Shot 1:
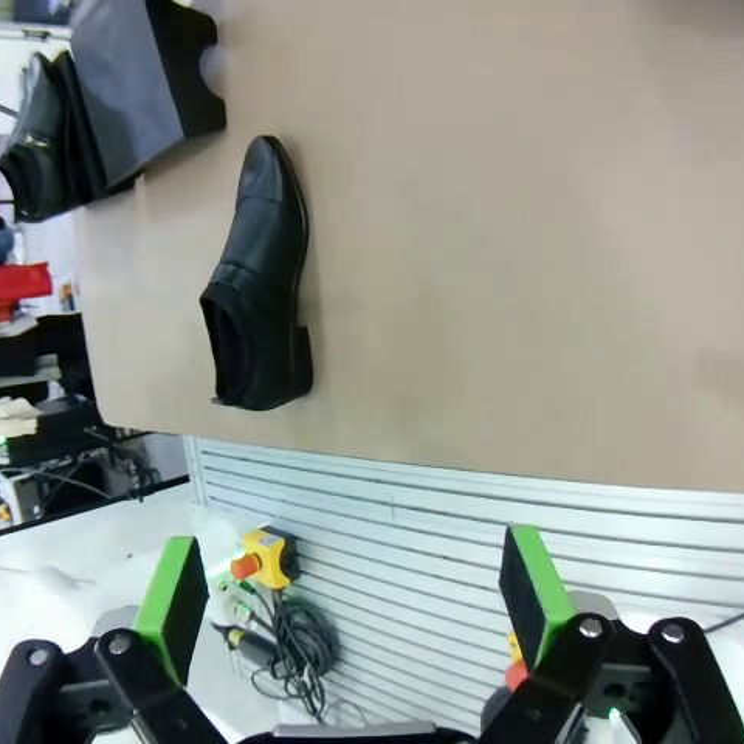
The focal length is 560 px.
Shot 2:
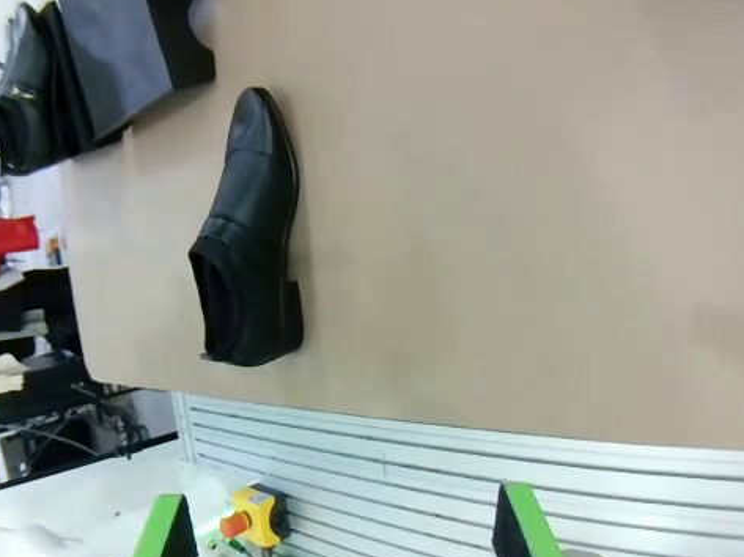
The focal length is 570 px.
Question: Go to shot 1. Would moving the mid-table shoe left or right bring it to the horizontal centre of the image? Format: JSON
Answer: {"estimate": "right"}

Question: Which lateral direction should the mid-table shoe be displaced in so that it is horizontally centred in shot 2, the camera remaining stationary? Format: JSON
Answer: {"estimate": "right"}

